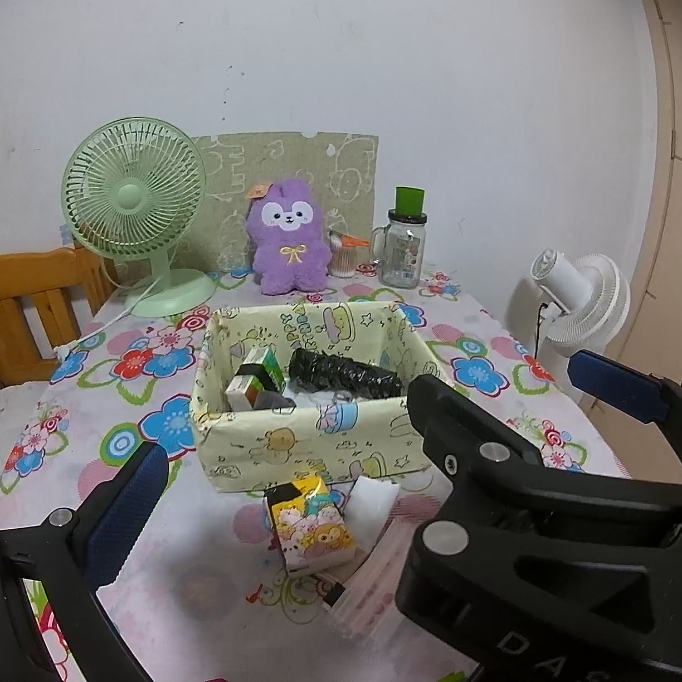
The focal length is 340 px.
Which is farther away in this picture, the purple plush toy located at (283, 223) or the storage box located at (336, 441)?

the purple plush toy

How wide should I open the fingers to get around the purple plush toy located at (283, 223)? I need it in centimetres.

approximately 12.1 cm

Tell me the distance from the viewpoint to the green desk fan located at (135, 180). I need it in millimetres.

approximately 371 mm

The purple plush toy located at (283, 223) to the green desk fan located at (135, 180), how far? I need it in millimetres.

approximately 265 mm

